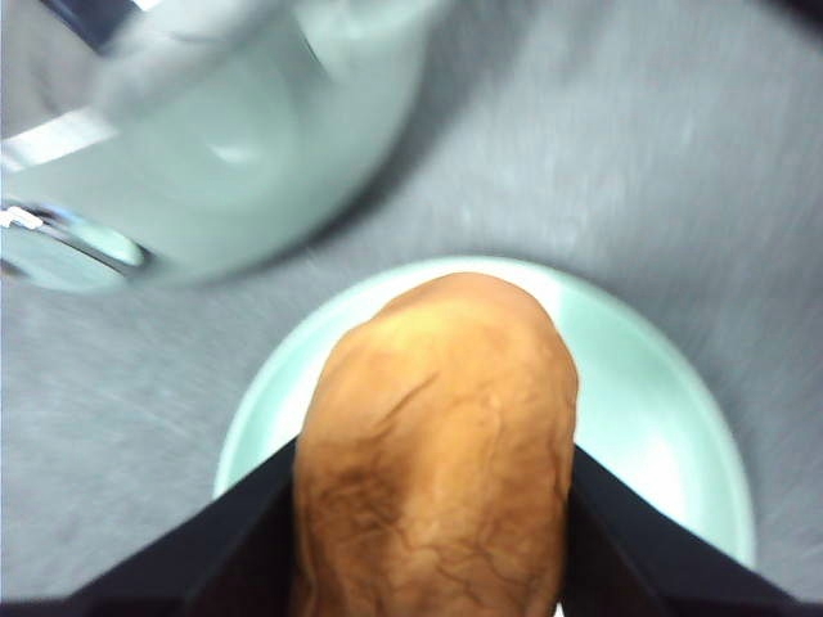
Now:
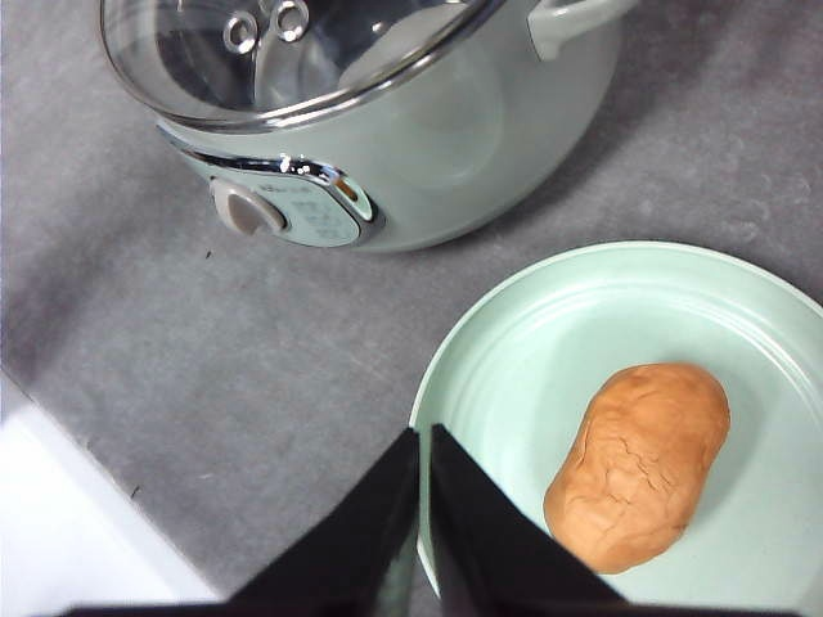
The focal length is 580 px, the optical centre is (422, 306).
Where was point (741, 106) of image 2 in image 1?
[555, 98]
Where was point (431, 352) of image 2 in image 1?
[242, 397]
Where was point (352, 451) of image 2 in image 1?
[154, 528]
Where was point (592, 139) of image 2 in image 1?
[405, 136]
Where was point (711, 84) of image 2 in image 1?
[524, 74]
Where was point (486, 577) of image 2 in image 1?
on the gripper
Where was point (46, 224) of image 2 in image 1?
out of view
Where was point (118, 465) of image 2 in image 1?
out of view
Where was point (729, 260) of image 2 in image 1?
[551, 276]
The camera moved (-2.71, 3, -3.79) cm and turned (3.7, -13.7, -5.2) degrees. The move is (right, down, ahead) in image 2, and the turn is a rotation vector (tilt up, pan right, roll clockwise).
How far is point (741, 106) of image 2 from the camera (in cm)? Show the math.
Same point in image 1: (555, 98)
Lens distortion: small
Corrected for the turn = (555, 98) rotated by (-3.7, 13.7, 5.2) degrees = (727, 143)
Shift in y = 143 - 106 = 37 px
Pixels from centre = 143 - 306 = -163 px
Depth = (focal length * move down - pixels from centre * move ahead) / shift = (580 * 3 - (-163) * (-3.79)) / 37 = (1740 - 617.77) / 37 = 1122.23 / 37 = 30.3 cm
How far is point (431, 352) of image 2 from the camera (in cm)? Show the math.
Same point in image 1: (242, 397)
Lens distortion: small
Corrected for the turn = (242, 397) rotated by (-3.7, 13.7, 5.2) degrees = (376, 421)
Shift in y = 421 - 352 = 69 px
Pixels from centre = 421 - 306 = 115 px
Depth = (focal length * move down - pixels from centre * move ahead) / shift = (580 * 3 - 115 * (-3.79)) / 69 = (1740 - (-435.85)) / 69 = 2175.85 / 69 = 31.5 cm
